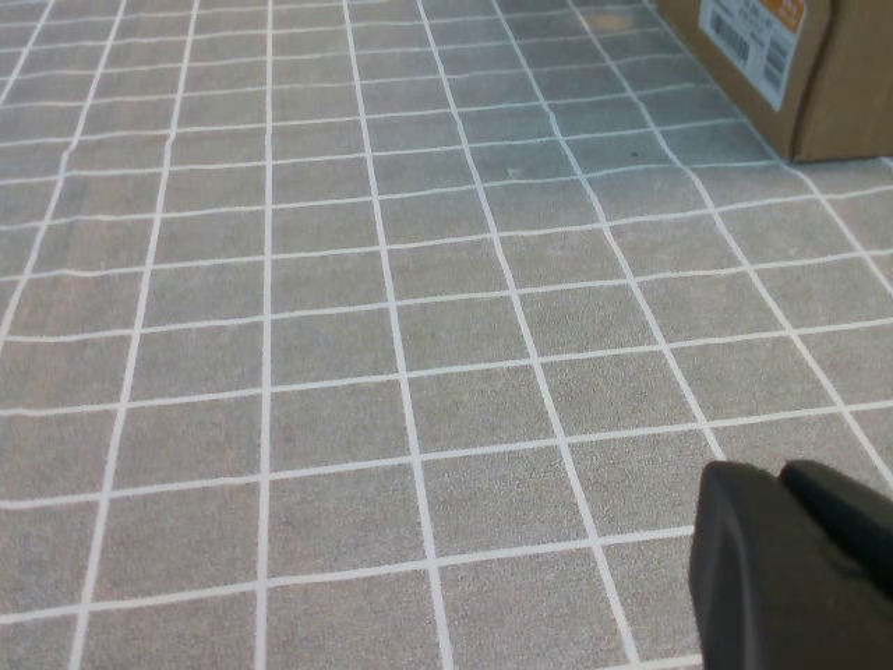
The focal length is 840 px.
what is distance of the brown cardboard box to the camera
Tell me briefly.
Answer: Seen from the camera, the brown cardboard box lies at a depth of 37.0 cm.
